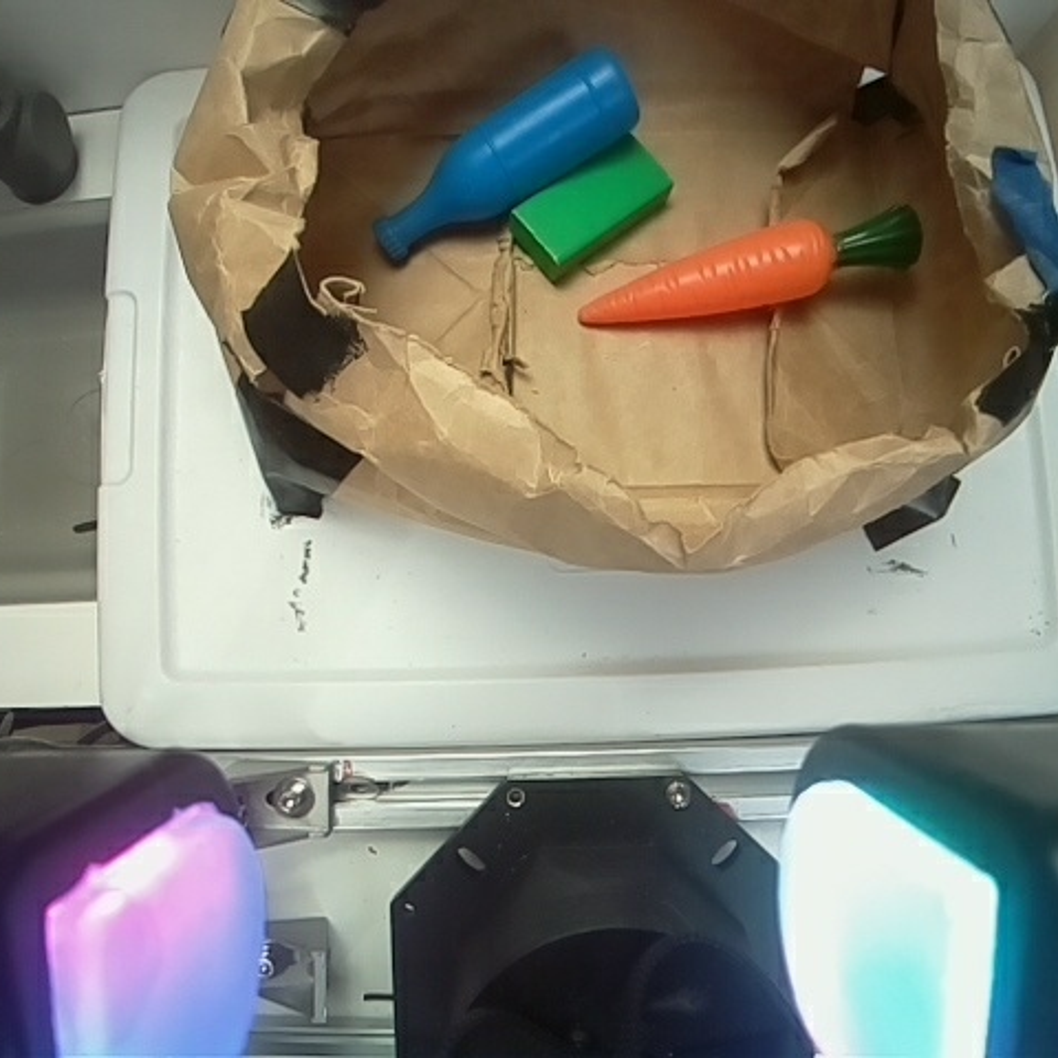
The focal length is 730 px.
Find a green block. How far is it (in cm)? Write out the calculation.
Pixel: (571, 219)
Endpoints: (526, 252), (655, 159)
Span in the image = sqrt((655 - 526)^2 + (252 - 159)^2) = 159 px
Physical span ≈ 6.4 cm
Depth = focal length * physical span / span in the image = 730 * 6.4 / 159 = 29.4 cm
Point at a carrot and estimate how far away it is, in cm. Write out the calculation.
Pixel: (783, 263)
Endpoints: (581, 313), (921, 228)
Span in the image = sqrt((921 - 581)^2 + (313 - 228)^2) = 350 px
Physical span ≈ 12.8 cm
Depth = focal length * physical span / span in the image = 730 * 12.8 / 350 = 26.7 cm
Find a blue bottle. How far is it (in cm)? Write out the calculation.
Pixel: (583, 109)
Endpoints: (379, 243), (627, 78)
Span in the image = sqrt((627 - 379)^2 + (243 - 78)^2) = 298 px
Physical span ≈ 11.1 cm
Depth = focal length * physical span / span in the image = 730 * 11.1 / 298 = 27.2 cm
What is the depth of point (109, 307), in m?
0.30
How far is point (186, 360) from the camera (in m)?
0.30
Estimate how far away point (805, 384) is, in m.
0.28
